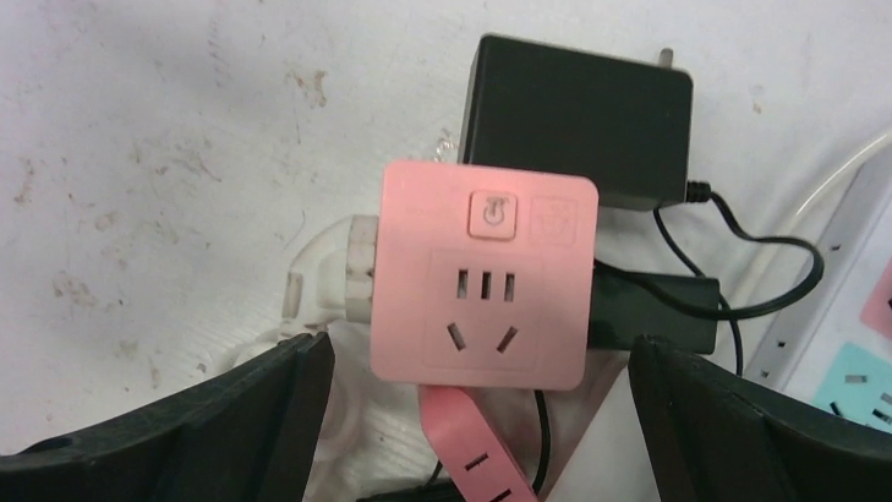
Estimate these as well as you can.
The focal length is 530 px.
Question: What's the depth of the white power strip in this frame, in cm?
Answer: 18.6 centimetres.

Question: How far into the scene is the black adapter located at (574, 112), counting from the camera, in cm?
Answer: 16.3 centimetres.

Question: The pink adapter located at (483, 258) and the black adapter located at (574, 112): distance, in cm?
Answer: 5.8 centimetres.

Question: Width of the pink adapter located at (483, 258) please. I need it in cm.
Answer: 5.8 centimetres.

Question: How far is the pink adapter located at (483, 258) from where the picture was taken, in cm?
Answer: 14.2 centimetres.

